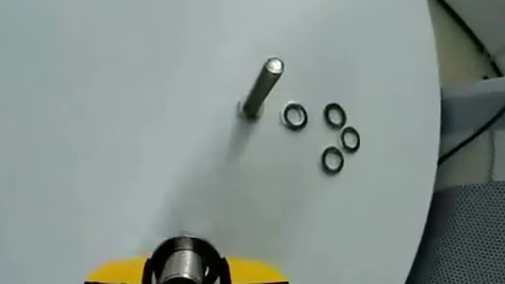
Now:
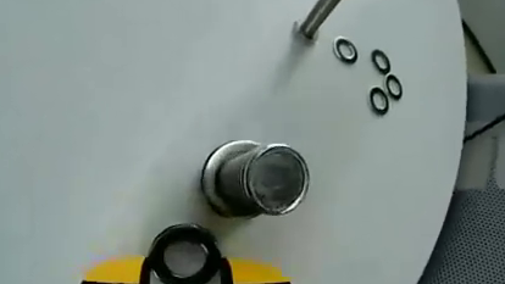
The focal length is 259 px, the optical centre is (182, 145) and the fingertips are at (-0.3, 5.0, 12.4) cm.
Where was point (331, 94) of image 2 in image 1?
[280, 165]
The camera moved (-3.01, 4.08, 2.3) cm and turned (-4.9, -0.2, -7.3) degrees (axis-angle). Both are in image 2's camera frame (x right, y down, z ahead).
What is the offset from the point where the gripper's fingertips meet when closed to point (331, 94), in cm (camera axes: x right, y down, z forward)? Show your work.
Same point in image 1: (280, 165)
Lens distortion: too large to triangulate
Depth ~ 14.1 cm
Right of the camera ~ 9.3 cm
Down from the camera ~ -3.2 cm
Offset = (right, down, depth) - fingertips = (9.3, -3.2, 14.1) - (-0.3, 5.0, 12.4) = (9.6, -8.2, 1.7) cm
Between the fingers? no
